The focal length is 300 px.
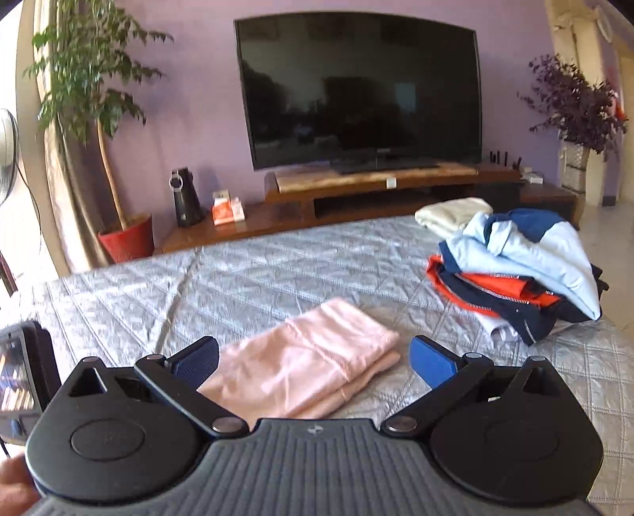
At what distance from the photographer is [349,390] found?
8.87 inches

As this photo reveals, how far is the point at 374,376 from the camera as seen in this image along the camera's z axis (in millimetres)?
249

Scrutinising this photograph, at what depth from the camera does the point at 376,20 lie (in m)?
0.790

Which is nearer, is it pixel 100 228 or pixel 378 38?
pixel 378 38

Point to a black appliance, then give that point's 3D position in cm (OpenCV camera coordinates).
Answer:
[186, 198], at (-51.4, -27.7, 107.6)

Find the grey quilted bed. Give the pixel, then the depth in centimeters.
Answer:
[237, 278], 43.2 centimeters

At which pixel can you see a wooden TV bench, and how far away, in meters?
(356,190), 0.963 meters

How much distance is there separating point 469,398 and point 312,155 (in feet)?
3.487

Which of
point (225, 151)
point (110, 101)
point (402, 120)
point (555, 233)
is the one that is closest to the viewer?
point (555, 233)

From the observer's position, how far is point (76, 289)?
1.509 ft

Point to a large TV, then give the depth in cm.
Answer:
(360, 91), 93.8 cm

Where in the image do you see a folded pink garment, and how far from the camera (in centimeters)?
[309, 357], 25.8 centimeters

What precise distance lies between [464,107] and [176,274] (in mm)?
1236

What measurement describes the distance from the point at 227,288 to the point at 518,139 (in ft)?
5.848

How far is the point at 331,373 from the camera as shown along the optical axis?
0.773 ft

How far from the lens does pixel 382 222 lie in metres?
0.559

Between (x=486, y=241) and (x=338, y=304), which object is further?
(x=338, y=304)

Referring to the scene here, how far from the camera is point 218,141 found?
119.4 centimetres

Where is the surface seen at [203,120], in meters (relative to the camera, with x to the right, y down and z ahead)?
(-0.501, -0.659, 1.137)

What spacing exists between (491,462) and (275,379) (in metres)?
0.223

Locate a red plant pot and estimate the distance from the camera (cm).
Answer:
[126,237], 90.4 cm

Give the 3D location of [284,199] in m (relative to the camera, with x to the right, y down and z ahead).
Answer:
(-0.099, -0.220, 0.930)

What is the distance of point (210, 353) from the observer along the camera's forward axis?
120 mm
